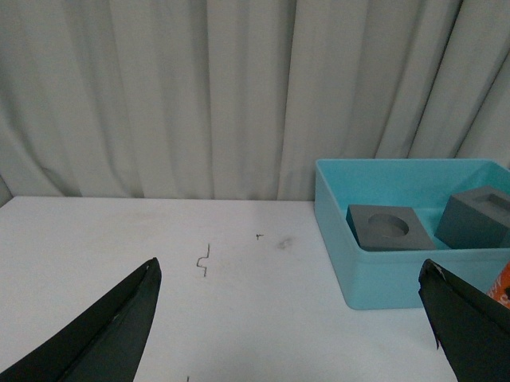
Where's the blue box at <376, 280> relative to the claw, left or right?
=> The blue box at <376, 280>? right.
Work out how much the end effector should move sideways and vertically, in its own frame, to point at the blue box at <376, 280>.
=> Go 12.9 cm right and 19.3 cm down.
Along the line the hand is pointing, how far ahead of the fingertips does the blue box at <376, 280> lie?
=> 18.4 cm.
